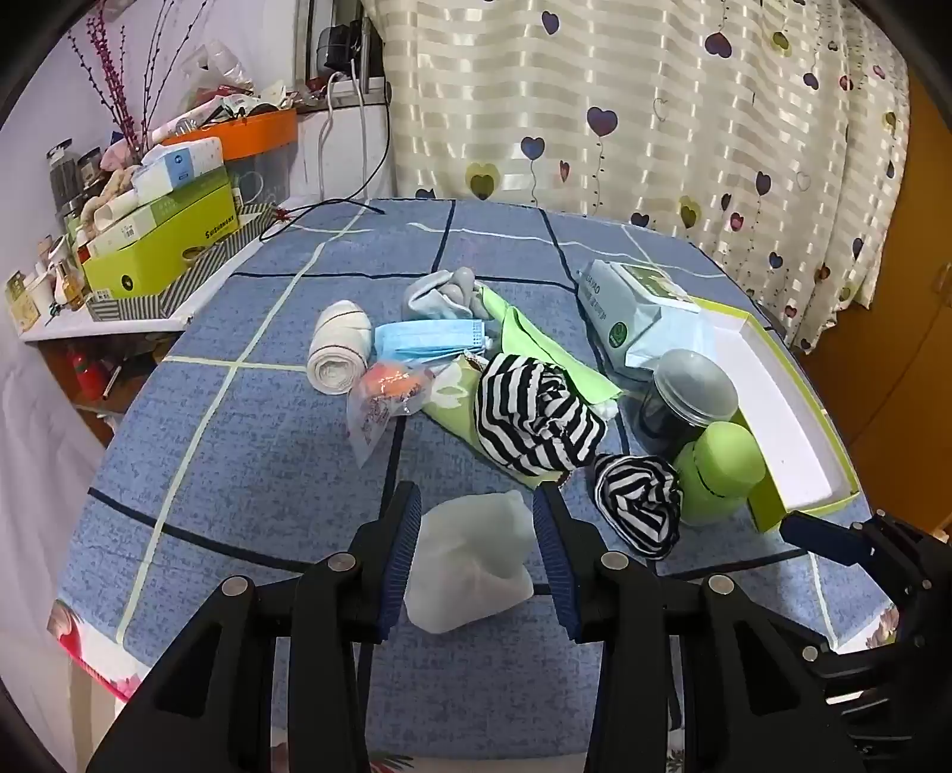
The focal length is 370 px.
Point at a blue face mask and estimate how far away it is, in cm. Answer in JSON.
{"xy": [417, 342], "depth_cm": 26.5}
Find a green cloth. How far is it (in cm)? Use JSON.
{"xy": [523, 339], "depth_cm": 24.9}
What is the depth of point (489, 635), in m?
0.161
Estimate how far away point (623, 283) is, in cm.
30.7
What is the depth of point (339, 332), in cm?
25.6
